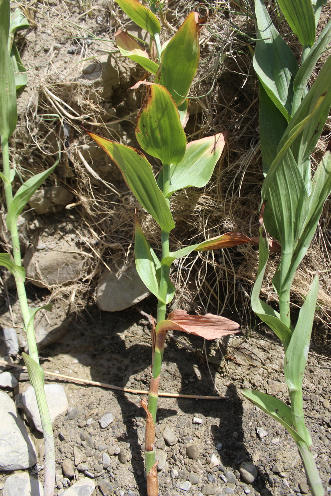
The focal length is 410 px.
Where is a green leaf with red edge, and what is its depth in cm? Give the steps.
Position in the image: (217, 245)
Opposite edges: (162, 259), (277, 243)
Apparent span = sqrt((277 - 162)^2 + (259 - 243)^2) = 116 px
Actual span ≈ 10.1 cm
Depth = focal length * actual span / apparent span = 410 * 10.1 / 116 = 35.7 cm
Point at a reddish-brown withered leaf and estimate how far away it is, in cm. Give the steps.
Position in the image: (198, 325)
Opposite edges: (159, 322), (237, 328)
Apparent span = sqrt((237 - 159)^2 + (328 - 322)^2) = 78 px
Actual span ≈ 6.5 cm
Depth = focal length * actual span / apparent span = 410 * 6.5 / 78 = 34.2 cm
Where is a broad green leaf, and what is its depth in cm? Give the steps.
Position in the image: (256, 289)
Opposite edges: (260, 216), (285, 349)
Apparent span = sqrt((285 - 260)^2 + (349 - 216)^2) = 135 px
Actual span ≈ 11.0 cm
Depth = focal length * actual span / apparent span = 410 * 11.0 / 135 = 33.4 cm
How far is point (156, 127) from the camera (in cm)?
34.0
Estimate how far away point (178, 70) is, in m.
0.35
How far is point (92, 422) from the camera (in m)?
0.41
